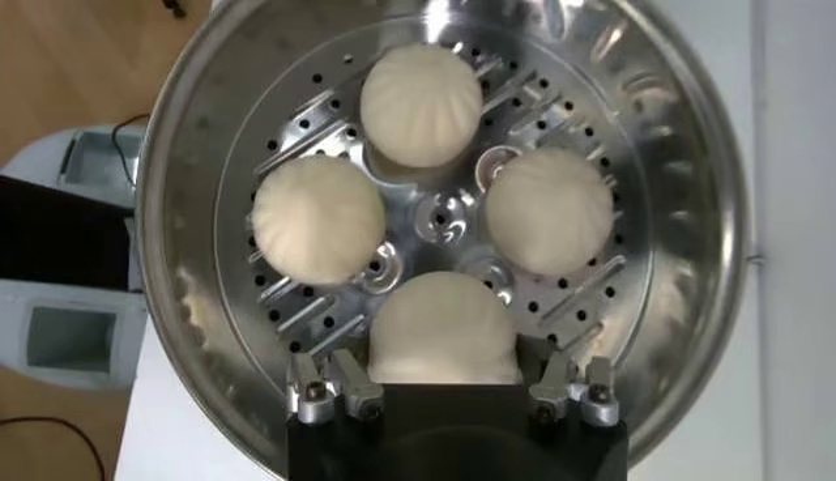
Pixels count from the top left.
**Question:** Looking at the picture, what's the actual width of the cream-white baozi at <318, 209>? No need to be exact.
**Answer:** 7 cm.

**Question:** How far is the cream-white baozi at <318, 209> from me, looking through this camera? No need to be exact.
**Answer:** 23 cm.

